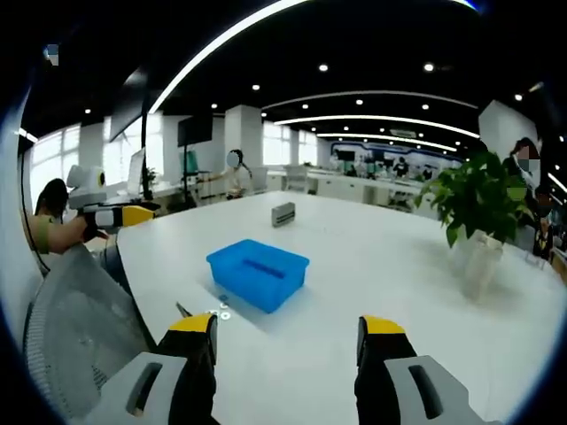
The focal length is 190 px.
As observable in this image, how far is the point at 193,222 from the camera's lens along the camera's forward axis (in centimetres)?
69.3

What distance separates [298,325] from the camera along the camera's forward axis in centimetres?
25.3

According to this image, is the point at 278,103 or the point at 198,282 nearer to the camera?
the point at 198,282

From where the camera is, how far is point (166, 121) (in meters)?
3.237

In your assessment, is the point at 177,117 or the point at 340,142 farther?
the point at 340,142

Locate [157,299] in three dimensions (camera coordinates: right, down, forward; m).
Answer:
(-0.240, 0.137, 0.269)

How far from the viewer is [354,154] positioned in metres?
4.904

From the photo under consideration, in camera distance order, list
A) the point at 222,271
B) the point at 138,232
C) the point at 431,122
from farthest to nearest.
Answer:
1. the point at 431,122
2. the point at 138,232
3. the point at 222,271

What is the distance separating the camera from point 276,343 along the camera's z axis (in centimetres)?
21.9

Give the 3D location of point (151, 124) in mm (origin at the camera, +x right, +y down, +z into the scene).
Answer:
(-3039, -2317, 2962)

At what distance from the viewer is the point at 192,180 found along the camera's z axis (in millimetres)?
2351

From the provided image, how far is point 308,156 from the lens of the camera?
5.992 m

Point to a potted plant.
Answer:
[478,199]

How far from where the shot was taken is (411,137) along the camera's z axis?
12.886 feet

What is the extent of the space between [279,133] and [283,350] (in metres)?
6.049

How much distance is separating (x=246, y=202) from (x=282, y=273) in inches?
28.57

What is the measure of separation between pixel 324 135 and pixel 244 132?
3080 millimetres

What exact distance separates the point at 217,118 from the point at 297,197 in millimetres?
4362
